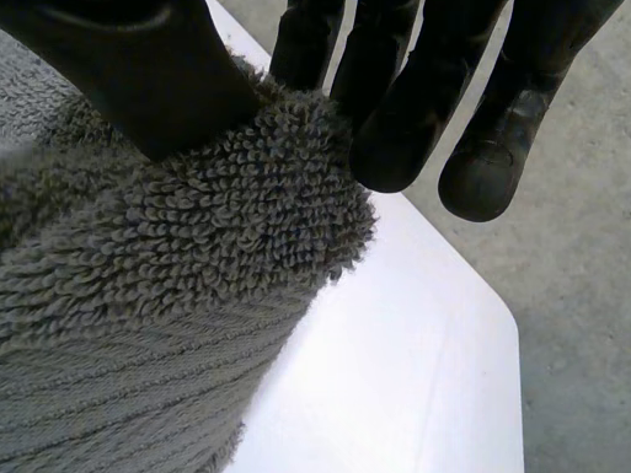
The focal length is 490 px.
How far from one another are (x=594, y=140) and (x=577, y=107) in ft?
0.161

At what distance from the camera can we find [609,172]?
2.031ft

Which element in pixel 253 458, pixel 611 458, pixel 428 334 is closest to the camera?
pixel 253 458

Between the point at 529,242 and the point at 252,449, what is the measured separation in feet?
1.803

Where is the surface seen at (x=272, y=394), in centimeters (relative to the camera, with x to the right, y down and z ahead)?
(-2.6, 9.8, 30.3)

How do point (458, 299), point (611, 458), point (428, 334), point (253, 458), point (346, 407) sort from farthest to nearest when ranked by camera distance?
point (611, 458) > point (458, 299) > point (428, 334) > point (346, 407) > point (253, 458)

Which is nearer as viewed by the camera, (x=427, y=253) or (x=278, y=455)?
(x=278, y=455)

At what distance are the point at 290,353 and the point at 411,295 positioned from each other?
0.709 feet

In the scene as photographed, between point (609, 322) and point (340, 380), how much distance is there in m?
0.525

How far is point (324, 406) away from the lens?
0.328 m

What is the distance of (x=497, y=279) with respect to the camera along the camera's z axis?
2.374ft

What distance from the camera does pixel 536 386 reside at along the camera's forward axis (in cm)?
76.5

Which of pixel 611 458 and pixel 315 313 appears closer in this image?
pixel 315 313

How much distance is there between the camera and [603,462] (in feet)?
2.532

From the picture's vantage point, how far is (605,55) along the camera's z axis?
57.3cm

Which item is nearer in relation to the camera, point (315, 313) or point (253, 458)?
point (253, 458)

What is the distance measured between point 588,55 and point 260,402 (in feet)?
1.858

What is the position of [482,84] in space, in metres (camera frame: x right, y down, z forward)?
(0.222, -0.202, 0.631)

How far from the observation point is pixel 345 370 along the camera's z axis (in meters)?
0.365

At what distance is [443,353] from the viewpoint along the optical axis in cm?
49.2

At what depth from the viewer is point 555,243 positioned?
0.676m

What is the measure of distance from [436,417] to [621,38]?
493mm

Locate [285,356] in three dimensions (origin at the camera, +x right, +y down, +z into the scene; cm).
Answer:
(-2.0, 8.2, 33.1)
